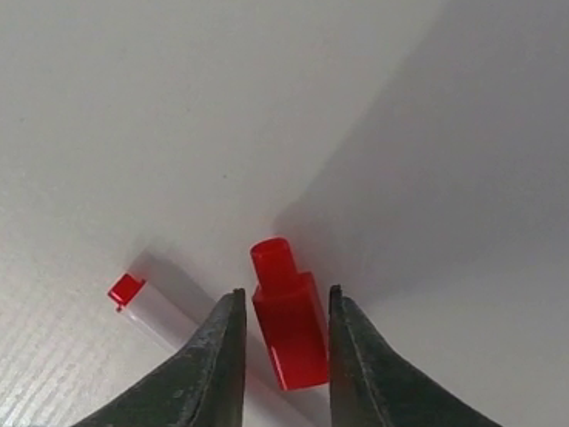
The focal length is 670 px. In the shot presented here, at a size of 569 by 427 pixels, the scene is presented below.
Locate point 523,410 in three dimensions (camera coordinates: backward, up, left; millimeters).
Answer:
(-158, -48, -58)

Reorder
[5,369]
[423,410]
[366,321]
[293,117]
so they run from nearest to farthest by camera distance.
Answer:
[423,410] < [366,321] < [293,117] < [5,369]

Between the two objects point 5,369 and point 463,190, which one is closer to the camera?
point 463,190

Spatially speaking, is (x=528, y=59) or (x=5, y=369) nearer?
(x=528, y=59)

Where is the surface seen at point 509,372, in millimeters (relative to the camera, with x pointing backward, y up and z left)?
(-156, -38, -53)

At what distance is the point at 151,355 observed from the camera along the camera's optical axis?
167 millimetres

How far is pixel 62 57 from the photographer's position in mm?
145

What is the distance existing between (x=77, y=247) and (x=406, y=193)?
0.078 m

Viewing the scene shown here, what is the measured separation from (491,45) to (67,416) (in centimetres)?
14.0

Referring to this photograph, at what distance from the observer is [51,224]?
6.23 inches

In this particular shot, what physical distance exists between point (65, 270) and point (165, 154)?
40 millimetres

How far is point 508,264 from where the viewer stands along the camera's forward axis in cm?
14.7

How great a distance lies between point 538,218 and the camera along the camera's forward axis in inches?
5.62

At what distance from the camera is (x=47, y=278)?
163 mm

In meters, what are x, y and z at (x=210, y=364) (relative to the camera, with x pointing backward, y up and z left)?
(-0.098, -0.022, 0.011)

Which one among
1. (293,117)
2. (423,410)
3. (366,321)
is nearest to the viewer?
(423,410)

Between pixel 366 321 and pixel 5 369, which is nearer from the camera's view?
pixel 366 321

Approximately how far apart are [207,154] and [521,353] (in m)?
0.086

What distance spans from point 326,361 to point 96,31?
0.088 m

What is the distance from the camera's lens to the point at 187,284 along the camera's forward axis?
159 millimetres

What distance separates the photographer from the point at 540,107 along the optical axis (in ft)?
0.443

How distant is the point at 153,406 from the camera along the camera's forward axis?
0.084m

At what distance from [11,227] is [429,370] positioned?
106 millimetres
